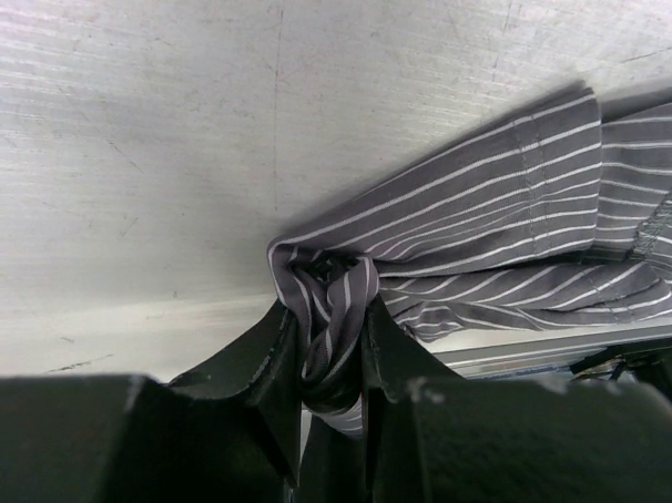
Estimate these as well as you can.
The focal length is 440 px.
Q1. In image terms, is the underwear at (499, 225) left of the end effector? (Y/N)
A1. N

